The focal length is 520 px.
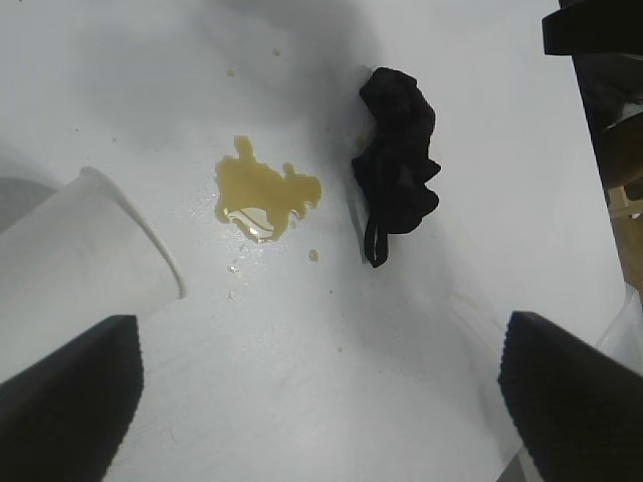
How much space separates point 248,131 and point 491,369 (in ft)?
1.071

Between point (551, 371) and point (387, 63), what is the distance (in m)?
0.342

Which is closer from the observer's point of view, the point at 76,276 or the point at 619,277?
the point at 76,276

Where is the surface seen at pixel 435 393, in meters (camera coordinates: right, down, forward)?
(0.094, 0.142, 0.413)

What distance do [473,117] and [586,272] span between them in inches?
11.46

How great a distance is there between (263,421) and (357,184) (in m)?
0.175

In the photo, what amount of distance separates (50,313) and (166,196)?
10.6cm

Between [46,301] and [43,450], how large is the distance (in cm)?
10.9

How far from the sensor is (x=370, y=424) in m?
0.361

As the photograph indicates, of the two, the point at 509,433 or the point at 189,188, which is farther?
the point at 509,433

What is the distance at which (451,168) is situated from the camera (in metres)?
0.449

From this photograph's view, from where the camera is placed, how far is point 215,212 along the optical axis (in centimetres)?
28.9

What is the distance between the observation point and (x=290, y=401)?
0.315m

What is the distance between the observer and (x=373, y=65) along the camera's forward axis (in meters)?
0.389

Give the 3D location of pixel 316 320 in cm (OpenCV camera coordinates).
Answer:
(-0.4, 6.6, 33.4)

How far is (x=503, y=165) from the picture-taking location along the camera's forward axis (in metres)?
0.509

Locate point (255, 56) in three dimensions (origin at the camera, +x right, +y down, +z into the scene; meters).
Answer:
(-0.043, -0.106, 0.316)

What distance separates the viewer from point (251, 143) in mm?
310

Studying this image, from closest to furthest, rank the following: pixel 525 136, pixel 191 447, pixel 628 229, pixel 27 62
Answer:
1. pixel 27 62
2. pixel 191 447
3. pixel 525 136
4. pixel 628 229

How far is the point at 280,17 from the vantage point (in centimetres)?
33.2

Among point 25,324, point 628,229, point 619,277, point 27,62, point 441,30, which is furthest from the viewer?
point 628,229

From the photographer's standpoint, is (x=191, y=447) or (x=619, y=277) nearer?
(x=191, y=447)

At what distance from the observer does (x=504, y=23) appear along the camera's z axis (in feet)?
1.736
